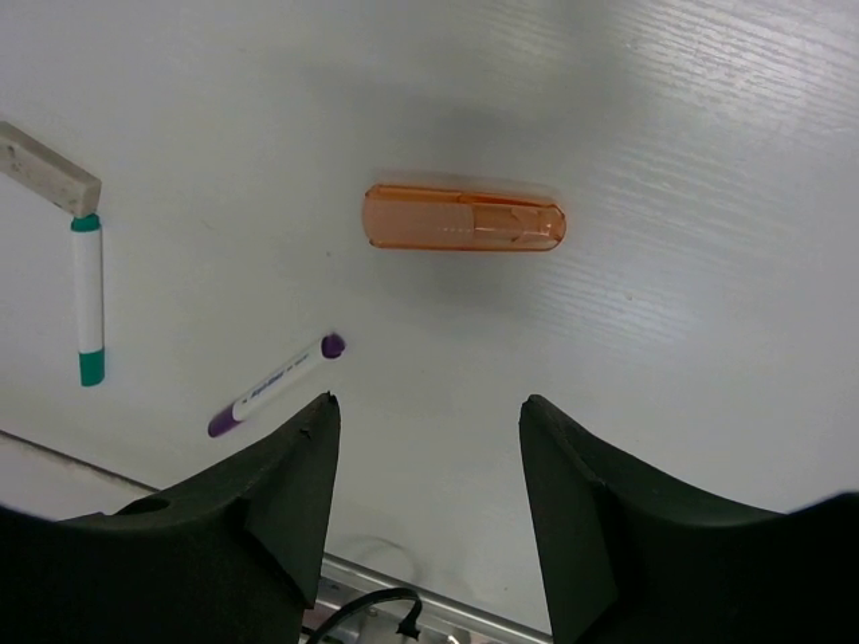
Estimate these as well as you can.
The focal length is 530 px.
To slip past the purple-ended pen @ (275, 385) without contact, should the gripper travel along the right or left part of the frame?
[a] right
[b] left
[a]
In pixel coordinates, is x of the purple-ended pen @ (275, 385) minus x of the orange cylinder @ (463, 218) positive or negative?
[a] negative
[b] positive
[a]
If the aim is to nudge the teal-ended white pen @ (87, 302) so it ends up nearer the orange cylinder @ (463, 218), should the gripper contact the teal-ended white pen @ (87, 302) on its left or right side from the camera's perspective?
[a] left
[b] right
[a]
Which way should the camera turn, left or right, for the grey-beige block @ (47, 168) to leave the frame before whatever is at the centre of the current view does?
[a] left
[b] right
[b]
